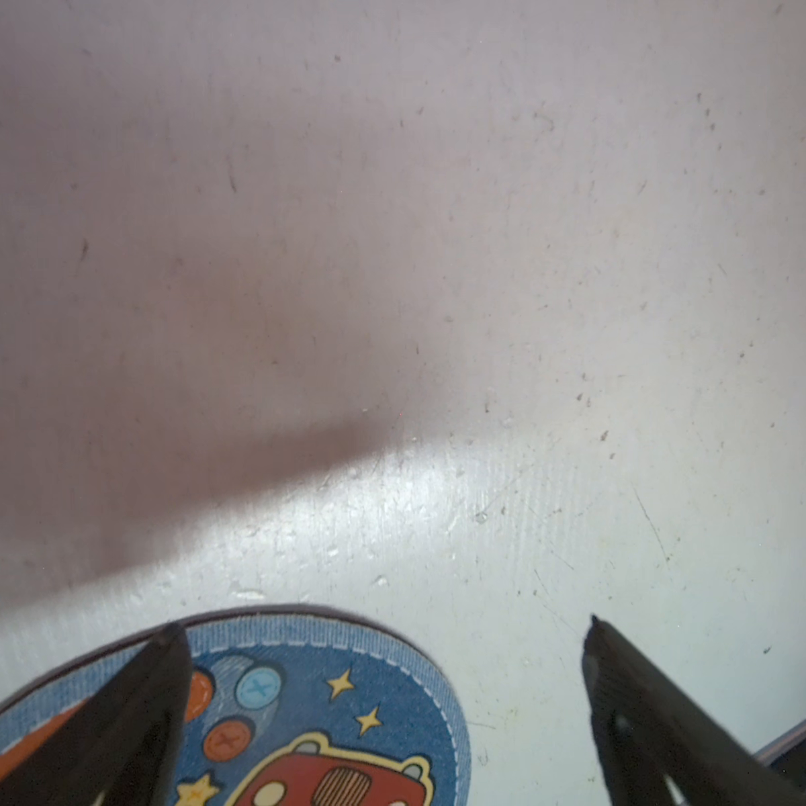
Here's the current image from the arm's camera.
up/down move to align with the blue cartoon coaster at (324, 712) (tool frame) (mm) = down 58
